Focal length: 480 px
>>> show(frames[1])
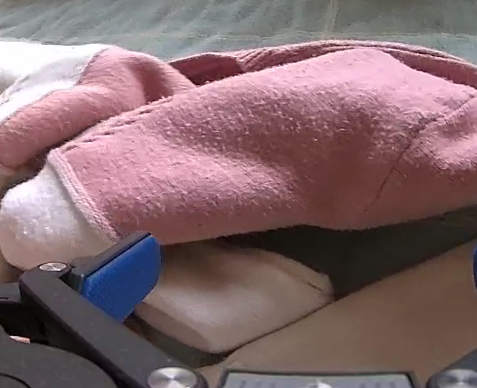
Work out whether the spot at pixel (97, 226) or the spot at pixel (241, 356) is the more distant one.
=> spot at pixel (241, 356)
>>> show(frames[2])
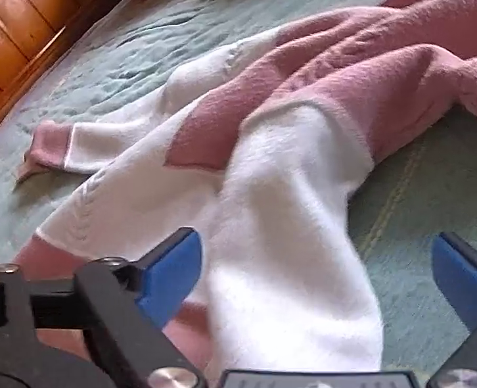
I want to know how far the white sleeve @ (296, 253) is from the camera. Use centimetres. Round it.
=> 20
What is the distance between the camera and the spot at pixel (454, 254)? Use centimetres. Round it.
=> 11
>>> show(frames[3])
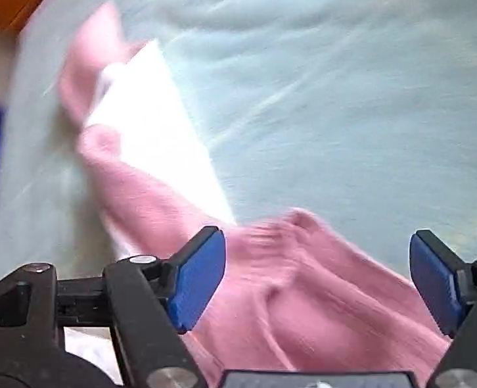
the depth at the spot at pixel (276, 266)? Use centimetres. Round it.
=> 22
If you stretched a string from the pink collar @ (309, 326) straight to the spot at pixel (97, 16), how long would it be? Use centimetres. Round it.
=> 42
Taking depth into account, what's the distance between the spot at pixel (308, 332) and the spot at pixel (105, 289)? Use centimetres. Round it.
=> 12
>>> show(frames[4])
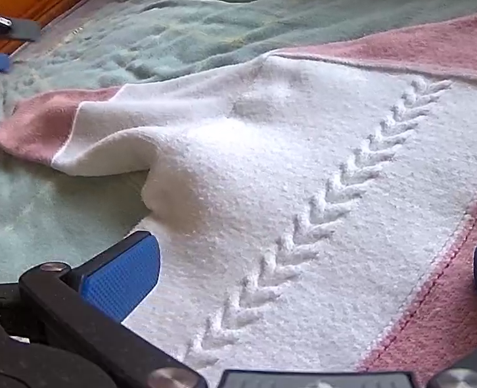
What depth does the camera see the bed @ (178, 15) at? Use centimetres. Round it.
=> 54
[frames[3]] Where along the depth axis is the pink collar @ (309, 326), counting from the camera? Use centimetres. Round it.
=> 19
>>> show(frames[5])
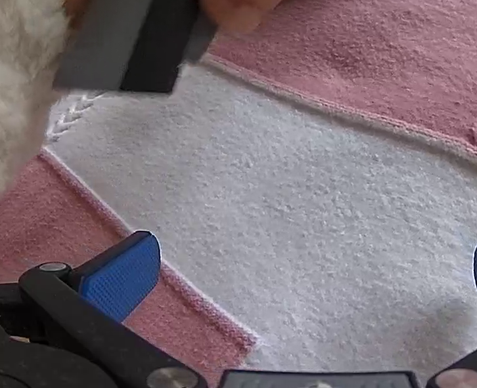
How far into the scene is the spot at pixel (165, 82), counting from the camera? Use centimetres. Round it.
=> 17
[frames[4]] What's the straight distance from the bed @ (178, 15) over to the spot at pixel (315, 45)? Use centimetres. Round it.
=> 26
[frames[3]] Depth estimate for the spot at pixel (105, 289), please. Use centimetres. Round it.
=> 9
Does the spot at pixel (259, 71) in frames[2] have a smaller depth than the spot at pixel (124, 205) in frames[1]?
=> nope
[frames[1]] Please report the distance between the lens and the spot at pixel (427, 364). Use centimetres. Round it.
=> 18
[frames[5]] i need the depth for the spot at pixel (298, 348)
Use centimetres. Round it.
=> 17
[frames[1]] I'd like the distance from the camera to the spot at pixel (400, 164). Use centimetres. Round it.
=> 18
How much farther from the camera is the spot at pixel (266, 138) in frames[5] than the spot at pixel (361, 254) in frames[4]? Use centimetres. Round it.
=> 5
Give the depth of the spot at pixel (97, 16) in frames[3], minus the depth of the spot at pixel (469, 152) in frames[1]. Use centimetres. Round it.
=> 31
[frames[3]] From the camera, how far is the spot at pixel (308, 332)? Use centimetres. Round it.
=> 19
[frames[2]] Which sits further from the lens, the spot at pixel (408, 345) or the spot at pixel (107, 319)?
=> spot at pixel (408, 345)
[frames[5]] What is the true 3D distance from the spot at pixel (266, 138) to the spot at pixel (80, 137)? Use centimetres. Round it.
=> 12
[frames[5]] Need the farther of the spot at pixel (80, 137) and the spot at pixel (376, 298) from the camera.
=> spot at pixel (80, 137)
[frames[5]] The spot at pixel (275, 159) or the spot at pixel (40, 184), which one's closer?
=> spot at pixel (275, 159)
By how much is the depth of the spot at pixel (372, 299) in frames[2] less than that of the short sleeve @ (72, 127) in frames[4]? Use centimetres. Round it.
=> 20
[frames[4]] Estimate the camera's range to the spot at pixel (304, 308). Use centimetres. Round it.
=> 17
